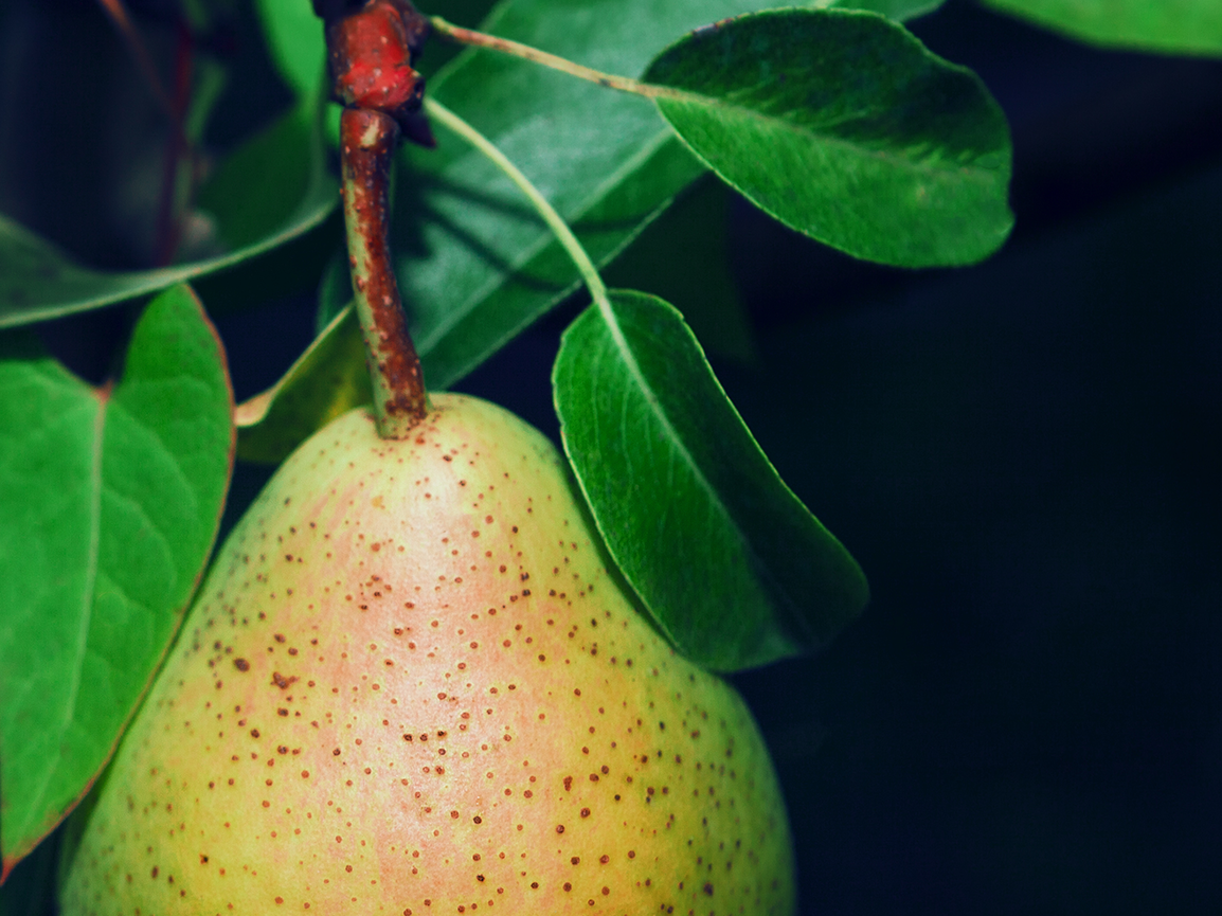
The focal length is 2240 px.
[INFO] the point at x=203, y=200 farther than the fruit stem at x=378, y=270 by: 83 millimeters
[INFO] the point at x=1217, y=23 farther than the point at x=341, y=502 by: 40 millimeters
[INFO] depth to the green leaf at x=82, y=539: 243 millimeters
